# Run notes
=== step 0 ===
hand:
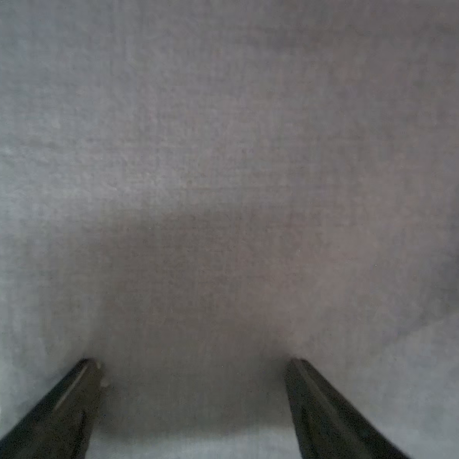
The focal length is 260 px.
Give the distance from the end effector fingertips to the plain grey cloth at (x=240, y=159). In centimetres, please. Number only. 7.5
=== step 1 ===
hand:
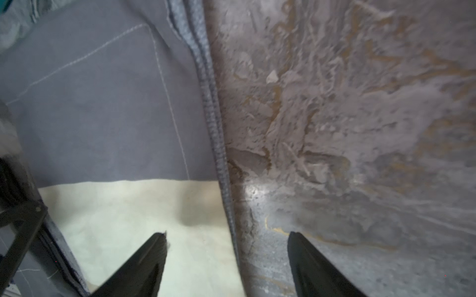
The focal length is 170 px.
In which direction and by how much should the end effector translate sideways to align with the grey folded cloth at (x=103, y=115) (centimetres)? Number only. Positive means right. -8.3
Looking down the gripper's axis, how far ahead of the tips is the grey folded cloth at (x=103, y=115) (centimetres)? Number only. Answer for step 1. 4.1
